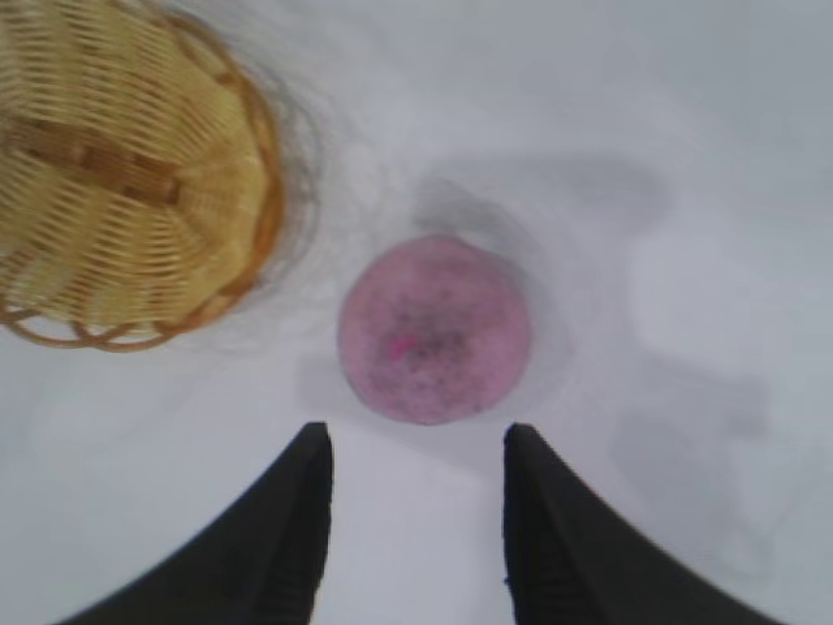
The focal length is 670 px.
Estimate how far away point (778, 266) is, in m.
0.217
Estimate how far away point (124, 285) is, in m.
0.236
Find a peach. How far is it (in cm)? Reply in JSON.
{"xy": [435, 330], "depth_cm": 19.0}
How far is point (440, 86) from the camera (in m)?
0.232
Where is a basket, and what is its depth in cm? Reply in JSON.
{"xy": [125, 181], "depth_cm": 24.3}
